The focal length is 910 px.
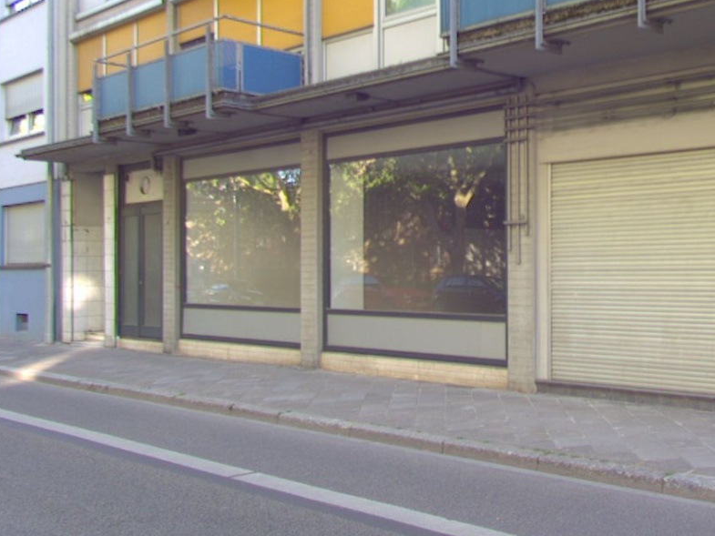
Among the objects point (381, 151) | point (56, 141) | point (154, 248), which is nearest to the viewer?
point (381, 151)

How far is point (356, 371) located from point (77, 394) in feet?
12.9

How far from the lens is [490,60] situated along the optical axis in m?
9.43

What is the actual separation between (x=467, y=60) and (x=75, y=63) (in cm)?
1247

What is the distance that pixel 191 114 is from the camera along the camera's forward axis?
13217 mm

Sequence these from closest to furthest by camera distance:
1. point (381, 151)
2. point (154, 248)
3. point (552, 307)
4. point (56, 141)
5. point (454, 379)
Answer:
point (552, 307), point (454, 379), point (381, 151), point (154, 248), point (56, 141)

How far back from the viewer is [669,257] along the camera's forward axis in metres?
9.00

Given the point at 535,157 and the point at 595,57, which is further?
the point at 535,157

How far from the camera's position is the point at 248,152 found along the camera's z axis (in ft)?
48.2

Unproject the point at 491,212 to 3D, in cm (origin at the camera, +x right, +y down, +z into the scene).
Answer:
(326, -130, 2170)

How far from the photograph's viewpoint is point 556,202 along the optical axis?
10116 millimetres

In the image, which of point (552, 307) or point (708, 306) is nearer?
point (708, 306)

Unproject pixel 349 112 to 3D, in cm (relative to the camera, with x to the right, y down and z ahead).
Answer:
(-7, -210, 1271)

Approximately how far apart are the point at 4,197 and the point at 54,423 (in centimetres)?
1313

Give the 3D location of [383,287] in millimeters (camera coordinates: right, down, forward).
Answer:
(591, 392, 19432)

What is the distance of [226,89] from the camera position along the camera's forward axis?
12652mm

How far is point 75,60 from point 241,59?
8029 millimetres

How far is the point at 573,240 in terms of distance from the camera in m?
9.92

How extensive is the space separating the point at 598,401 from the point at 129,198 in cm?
1101

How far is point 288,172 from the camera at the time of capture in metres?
14.4

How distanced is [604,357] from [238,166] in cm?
754

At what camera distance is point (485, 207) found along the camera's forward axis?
21.6m

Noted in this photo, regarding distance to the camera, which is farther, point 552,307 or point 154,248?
point 154,248
